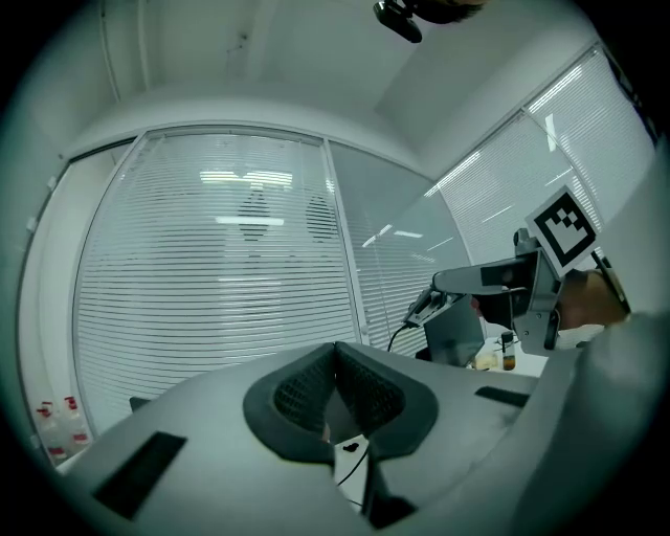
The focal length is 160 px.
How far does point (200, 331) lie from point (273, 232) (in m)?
0.47

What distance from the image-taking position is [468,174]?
1.15 m

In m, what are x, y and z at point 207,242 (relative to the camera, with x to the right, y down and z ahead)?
(-0.499, -0.095, 0.528)

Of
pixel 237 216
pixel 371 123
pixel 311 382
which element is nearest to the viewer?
pixel 311 382

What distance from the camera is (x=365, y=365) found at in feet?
0.25

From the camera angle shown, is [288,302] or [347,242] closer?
[288,302]

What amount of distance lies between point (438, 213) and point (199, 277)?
1.70 meters

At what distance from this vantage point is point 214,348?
0.43 m

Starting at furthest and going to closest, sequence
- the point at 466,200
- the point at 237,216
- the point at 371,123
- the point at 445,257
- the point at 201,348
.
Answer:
the point at 371,123 → the point at 466,200 → the point at 445,257 → the point at 237,216 → the point at 201,348

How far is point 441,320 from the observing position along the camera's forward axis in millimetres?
605

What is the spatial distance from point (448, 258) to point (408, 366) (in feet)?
4.34

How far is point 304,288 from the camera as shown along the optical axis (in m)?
0.62

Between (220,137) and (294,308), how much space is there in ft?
3.67

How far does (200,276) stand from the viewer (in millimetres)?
482

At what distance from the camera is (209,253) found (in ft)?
1.71

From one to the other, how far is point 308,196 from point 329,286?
477 millimetres

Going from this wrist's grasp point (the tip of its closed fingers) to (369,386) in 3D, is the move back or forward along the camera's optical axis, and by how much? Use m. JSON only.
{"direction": "back", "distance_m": 0.038}

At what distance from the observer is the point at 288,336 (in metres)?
0.54

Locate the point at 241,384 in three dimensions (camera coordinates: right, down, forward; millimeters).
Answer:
(-41, 52, 54)

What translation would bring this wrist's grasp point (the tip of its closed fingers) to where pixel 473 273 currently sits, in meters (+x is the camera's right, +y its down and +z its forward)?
(0.134, -0.046, 0.021)

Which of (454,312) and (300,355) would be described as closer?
(300,355)

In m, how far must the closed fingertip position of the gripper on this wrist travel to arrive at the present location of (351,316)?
0.57

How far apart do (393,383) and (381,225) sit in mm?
908

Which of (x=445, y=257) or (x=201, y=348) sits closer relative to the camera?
(x=201, y=348)

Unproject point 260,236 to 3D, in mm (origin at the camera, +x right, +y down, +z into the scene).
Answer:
(-307, -126, 619)

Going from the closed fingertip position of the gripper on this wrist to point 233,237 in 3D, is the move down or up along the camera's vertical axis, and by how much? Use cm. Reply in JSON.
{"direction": "up", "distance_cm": 17.2}

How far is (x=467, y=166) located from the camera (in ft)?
3.75
